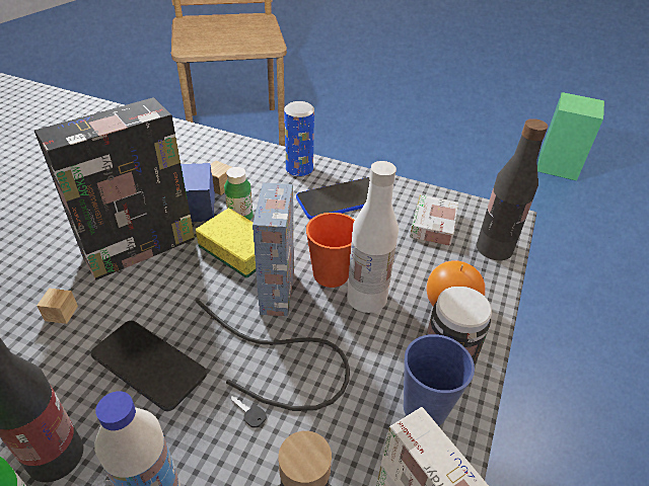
The camera is separated from the phone at (149,365) by 26.9 inches.
In camera coordinates, the jar at (461,318) has a depth of 24.7 inches.
The box at (434,220) is at a depth of 34.9 inches.
Pixel (176,258) is at a depth of 33.0 inches.
From the viewpoint of this photo, pixel (405,114) is 103.8 inches away.
Relative to pixel (601,194), pixel (378,119) is further back by 15.7 inches.
The distance from the camera to pixel (392,227) is 26.6 inches.
From the lens, pixel (509,219) is about 31.5 inches away.
